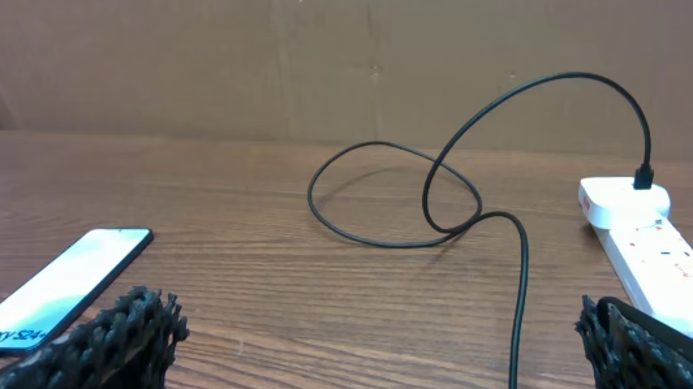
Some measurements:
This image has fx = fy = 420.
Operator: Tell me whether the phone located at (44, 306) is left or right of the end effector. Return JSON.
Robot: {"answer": "left"}
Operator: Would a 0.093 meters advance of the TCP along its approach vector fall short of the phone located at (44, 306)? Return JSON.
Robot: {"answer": true}
